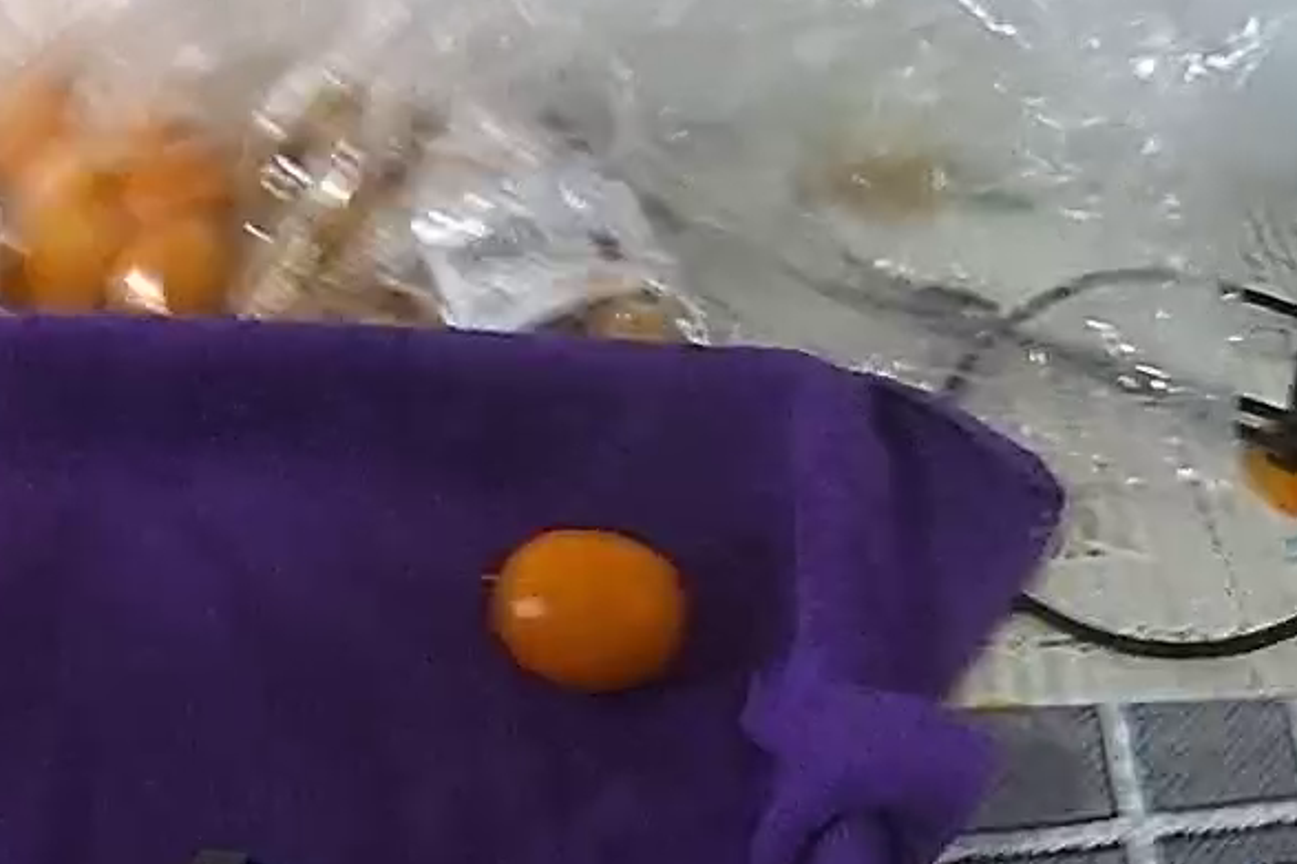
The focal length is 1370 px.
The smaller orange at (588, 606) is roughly 3.8 cm across.
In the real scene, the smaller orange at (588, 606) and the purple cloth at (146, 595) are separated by 10.3 cm, point to point.
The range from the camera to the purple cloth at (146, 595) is 27.7 cm.
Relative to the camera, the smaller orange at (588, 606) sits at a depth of 25.7 cm.
